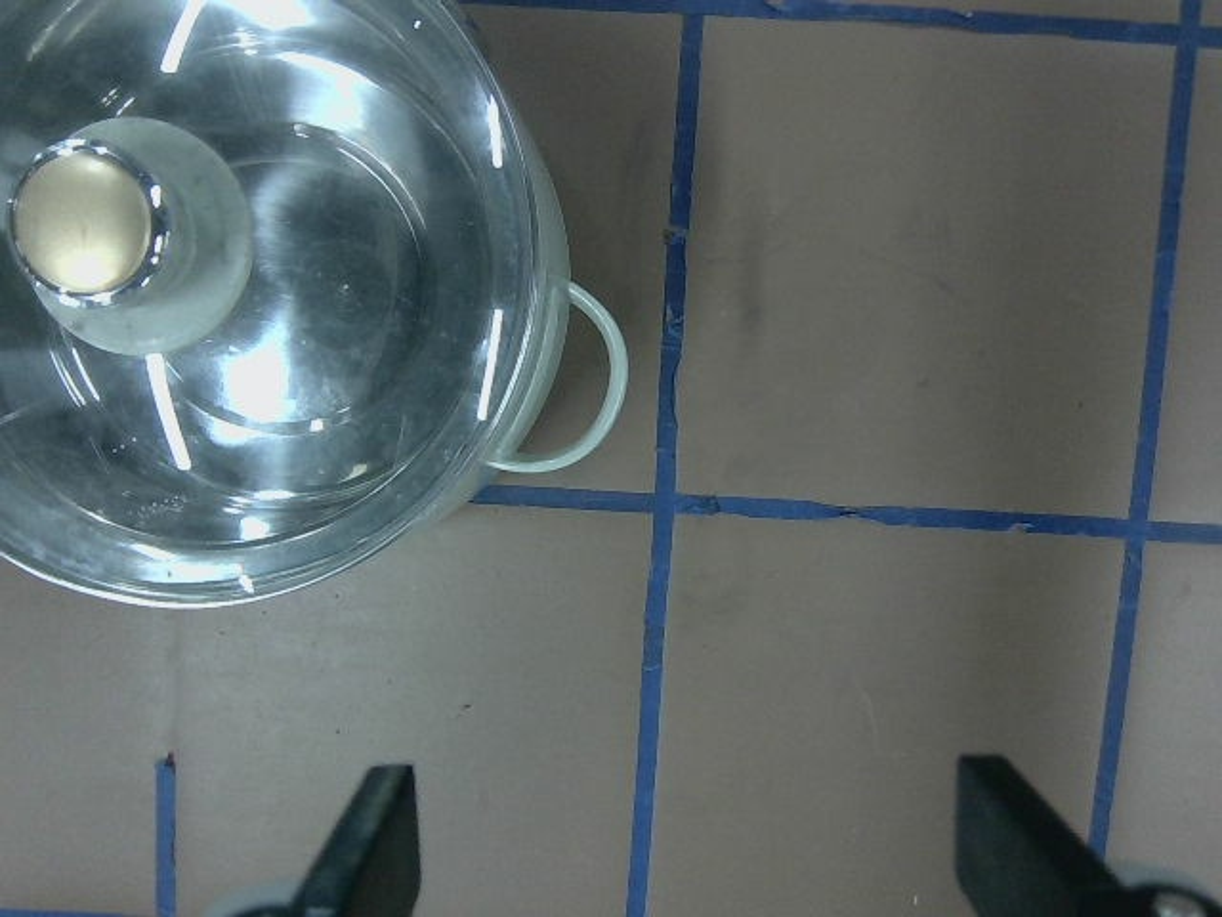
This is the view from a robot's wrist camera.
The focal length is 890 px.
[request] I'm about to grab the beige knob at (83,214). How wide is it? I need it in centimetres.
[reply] Approximately 4 cm.
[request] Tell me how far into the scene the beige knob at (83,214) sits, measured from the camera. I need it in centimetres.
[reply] Approximately 23 cm.
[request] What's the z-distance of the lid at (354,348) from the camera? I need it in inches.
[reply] Approximately 15 in.
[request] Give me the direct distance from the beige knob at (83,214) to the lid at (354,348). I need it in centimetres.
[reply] Approximately 15 cm.
